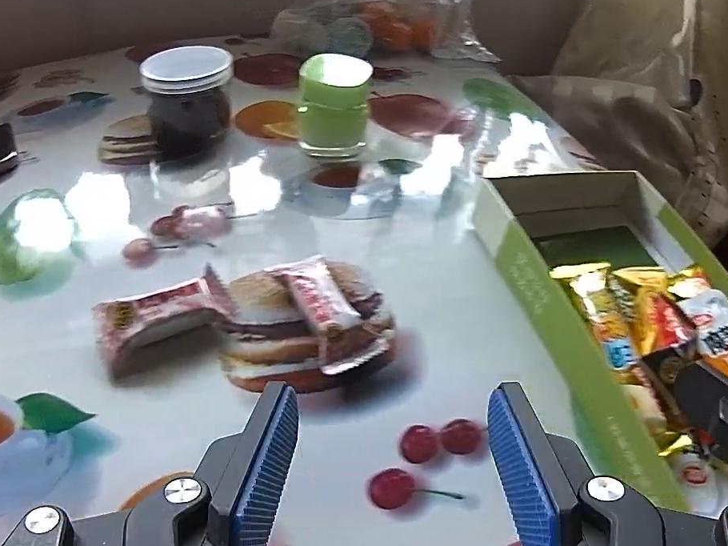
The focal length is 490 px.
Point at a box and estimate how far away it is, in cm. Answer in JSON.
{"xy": [554, 211], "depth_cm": 34.5}
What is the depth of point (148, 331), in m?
0.216
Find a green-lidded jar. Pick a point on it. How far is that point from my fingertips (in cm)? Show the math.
Where the fingertips would meet: pixel (387, 399), depth ≈ 13.1 cm
Green-lidded jar: pixel (332, 81), depth ≈ 32.0 cm
Forward = object depth - fingertip depth = 32.0 - 13.1 = 18.9 cm
Right of the fingertips ≈ -3.8 cm
Down from the fingertips ≈ -16.5 cm
Total distance = sqrt(forward^2 + right^2 + down^2) = sqrt(18.9^2 + (-3.8)^2 + (-16.5)^2) = 25.4 cm
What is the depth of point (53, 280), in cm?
23.9
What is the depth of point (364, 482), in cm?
19.8
